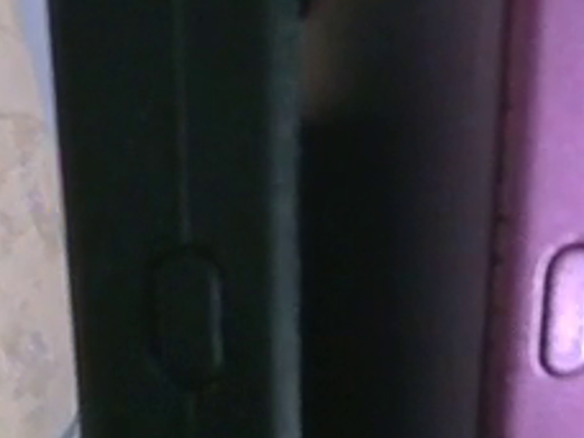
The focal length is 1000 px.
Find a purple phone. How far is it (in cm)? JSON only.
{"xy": [559, 70], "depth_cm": 5.1}
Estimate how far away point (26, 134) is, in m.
0.658
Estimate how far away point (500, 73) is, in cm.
5.3
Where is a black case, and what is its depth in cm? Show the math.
Location: (162, 70)
Edges: (64, 185), (294, 184)
Size in pixels = √((294 - 64)² + (185 - 184)²) = 230 px
Real size ≈ 1.2 cm
Depth = focal length × real size / size in pixels = 1000 × 1.2 / 230 = 5.2 cm
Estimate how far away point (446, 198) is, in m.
0.058
